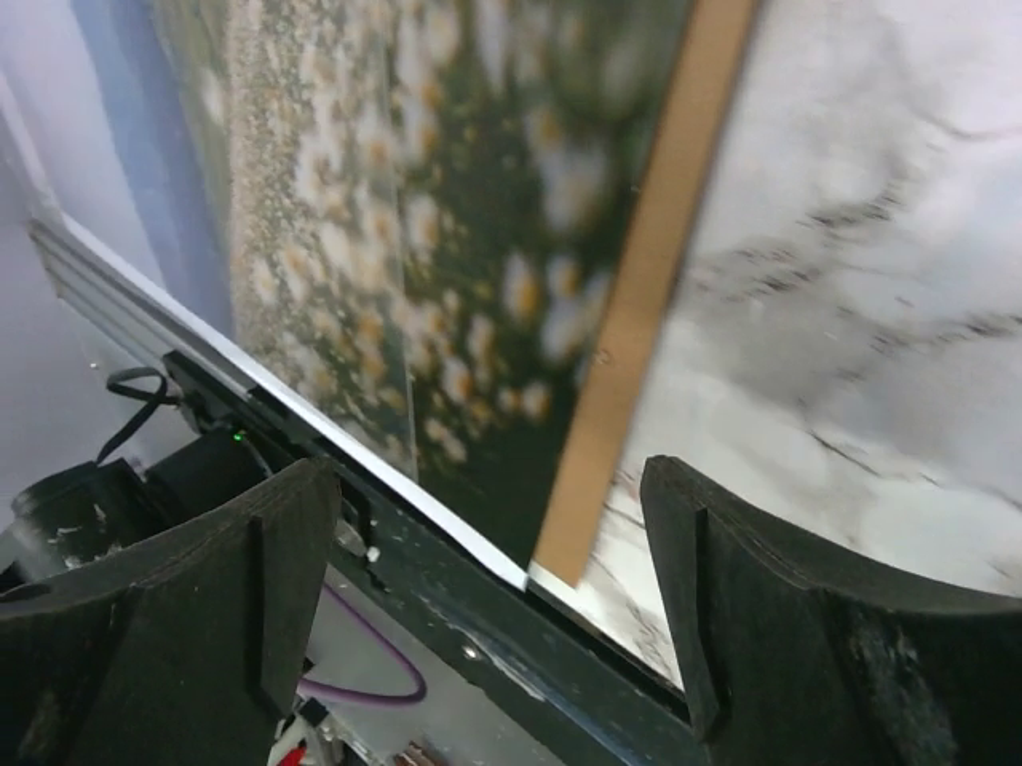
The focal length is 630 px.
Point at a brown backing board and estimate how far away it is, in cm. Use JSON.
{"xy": [719, 27], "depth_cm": 12.2}
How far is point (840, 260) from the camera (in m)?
0.13
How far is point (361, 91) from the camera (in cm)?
18.8
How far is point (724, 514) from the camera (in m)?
0.10
